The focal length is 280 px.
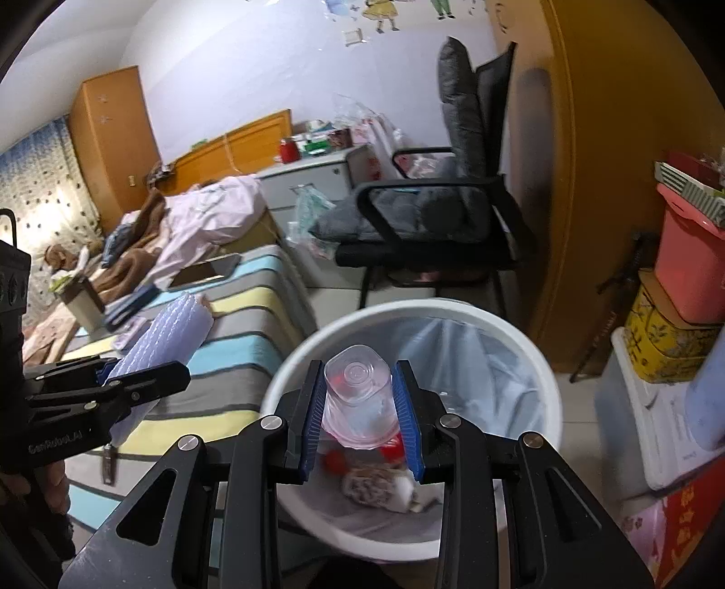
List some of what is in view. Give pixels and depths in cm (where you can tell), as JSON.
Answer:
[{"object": "foam sleeve", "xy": [172, 331], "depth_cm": 14.0}, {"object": "clear plastic bottle", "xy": [358, 385]}]

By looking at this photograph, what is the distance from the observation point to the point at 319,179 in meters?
0.92

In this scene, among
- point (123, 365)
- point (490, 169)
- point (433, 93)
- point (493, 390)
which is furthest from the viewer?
point (433, 93)

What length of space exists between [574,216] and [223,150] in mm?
1726

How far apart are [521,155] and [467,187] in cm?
44.7

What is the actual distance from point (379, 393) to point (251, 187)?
3.808 feet

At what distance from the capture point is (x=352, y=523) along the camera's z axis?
0.16 m

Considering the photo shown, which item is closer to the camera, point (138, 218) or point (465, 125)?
point (465, 125)

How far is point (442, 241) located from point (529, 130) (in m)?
0.44

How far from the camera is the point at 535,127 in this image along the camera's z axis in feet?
1.57

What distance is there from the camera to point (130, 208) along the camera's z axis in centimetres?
156.4

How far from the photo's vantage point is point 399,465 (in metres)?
0.26

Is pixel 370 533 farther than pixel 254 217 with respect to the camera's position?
No

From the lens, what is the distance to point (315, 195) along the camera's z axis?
36.78 inches

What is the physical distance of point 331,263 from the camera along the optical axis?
3.731ft

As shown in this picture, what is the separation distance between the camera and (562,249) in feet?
1.53

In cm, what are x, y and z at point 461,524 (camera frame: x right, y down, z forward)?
(2.2, 4.6, 4.1)

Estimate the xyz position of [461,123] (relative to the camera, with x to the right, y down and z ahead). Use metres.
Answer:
(0.191, -0.318, 0.401)
